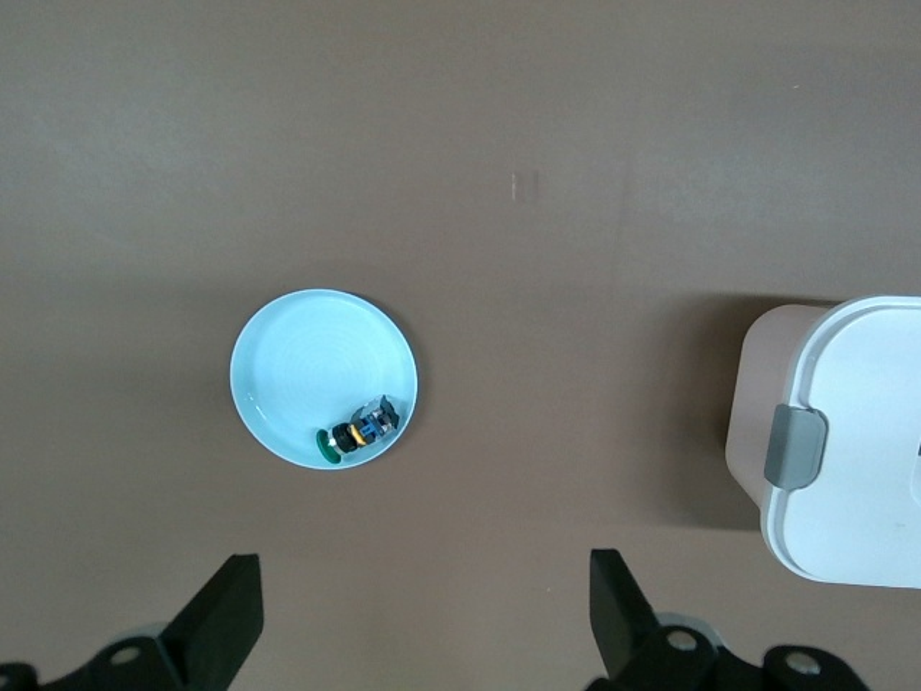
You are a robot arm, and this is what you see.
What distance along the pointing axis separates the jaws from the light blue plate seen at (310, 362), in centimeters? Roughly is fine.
41
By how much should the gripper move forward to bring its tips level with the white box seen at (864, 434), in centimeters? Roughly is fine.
24
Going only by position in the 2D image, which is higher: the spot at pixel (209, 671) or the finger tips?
the finger tips
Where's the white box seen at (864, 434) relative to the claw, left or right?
right
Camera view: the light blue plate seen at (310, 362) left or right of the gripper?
left
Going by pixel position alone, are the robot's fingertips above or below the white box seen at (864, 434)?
below
